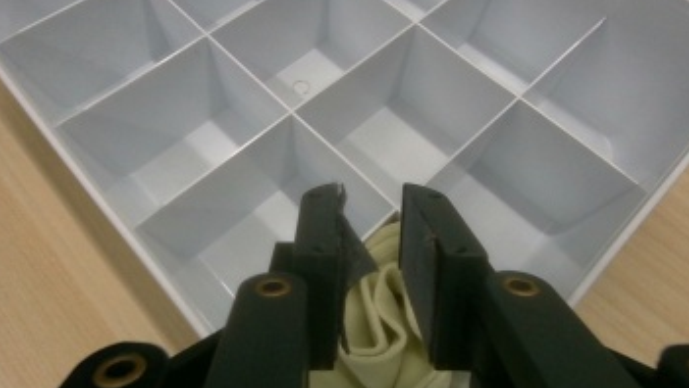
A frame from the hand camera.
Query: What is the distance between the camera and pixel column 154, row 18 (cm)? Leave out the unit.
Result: 23.7
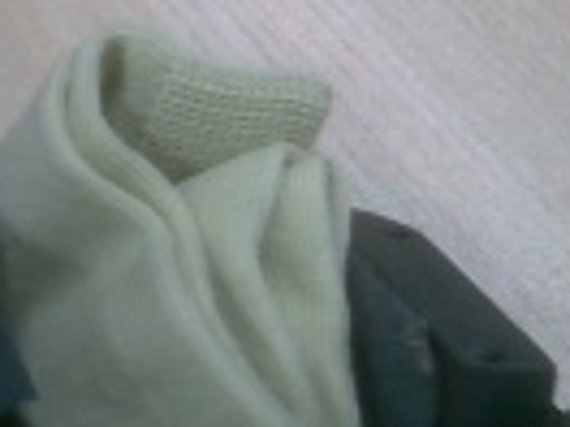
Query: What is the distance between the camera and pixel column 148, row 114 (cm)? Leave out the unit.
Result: 8.8
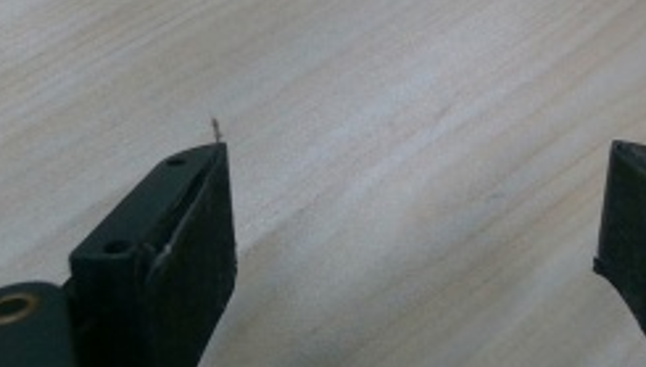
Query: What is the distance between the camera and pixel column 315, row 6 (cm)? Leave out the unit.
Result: 14.5
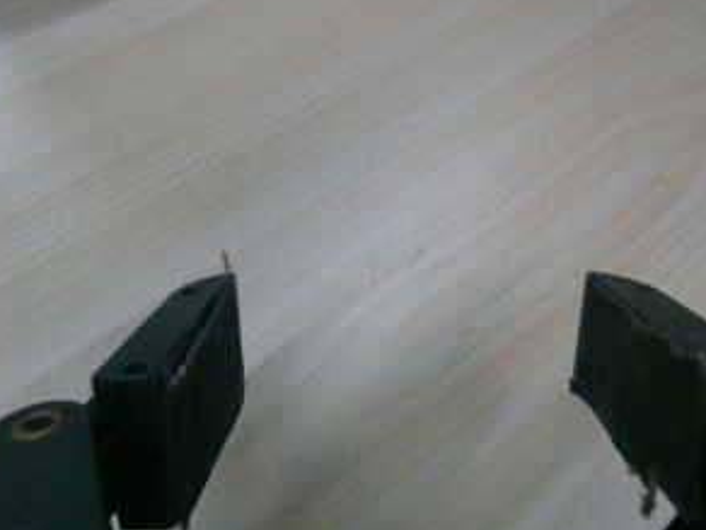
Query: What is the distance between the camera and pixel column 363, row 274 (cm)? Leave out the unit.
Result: 13.1
